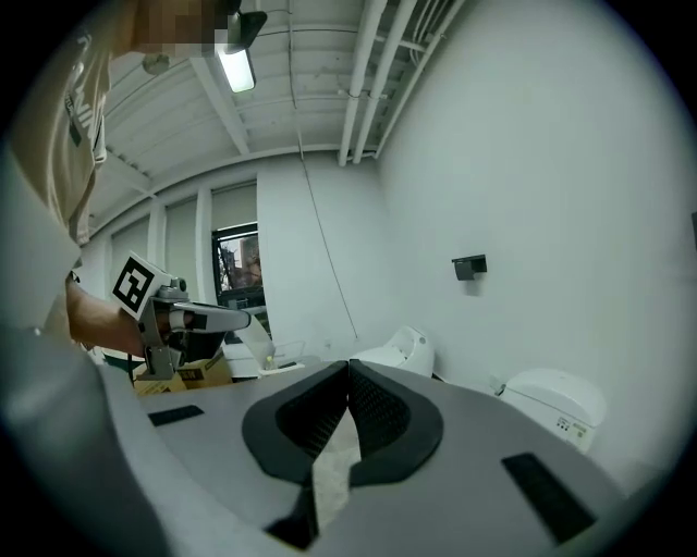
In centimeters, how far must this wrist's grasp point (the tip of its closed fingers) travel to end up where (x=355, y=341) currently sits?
181.2

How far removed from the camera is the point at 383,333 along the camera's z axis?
72.62 inches

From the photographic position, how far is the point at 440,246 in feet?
3.618

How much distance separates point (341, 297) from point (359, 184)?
4.538 ft

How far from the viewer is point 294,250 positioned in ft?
5.650

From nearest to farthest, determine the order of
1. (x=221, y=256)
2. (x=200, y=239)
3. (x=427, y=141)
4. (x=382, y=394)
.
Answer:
(x=382, y=394), (x=427, y=141), (x=200, y=239), (x=221, y=256)

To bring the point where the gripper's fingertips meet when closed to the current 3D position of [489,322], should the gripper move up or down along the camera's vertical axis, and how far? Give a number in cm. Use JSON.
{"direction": "down", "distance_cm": 17.7}

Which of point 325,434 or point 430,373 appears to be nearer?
point 325,434

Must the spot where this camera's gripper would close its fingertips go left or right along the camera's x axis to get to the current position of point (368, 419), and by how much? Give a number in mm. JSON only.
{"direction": "right", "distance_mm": 18}

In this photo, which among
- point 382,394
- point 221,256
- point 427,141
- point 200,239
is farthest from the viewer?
point 221,256

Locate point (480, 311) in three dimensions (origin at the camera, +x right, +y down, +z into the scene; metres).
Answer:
(0.775, 0.175, 0.814)

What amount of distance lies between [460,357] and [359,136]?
2.163 meters

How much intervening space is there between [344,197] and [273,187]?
0.853 m

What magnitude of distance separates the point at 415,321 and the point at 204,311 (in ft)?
5.644

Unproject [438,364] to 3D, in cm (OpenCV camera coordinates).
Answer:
(78.6, 73.5, 126.6)

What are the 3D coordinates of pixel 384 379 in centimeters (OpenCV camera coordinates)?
(1.9, 5.2, 8.0)

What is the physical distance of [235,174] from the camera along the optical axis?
162.2cm

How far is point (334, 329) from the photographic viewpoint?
177.5 centimetres

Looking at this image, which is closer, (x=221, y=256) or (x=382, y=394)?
(x=382, y=394)

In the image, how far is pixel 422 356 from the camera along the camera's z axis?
1.017 m

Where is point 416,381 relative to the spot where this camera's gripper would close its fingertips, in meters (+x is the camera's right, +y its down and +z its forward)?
(0.043, 0.000, -0.030)

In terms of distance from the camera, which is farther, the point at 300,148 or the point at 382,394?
the point at 300,148

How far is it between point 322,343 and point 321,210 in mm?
1494

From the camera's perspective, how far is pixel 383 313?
184.8 centimetres

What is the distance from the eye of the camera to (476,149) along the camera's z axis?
60.3 cm

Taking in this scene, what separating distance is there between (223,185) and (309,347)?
7.833 ft

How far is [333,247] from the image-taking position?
1.786 metres
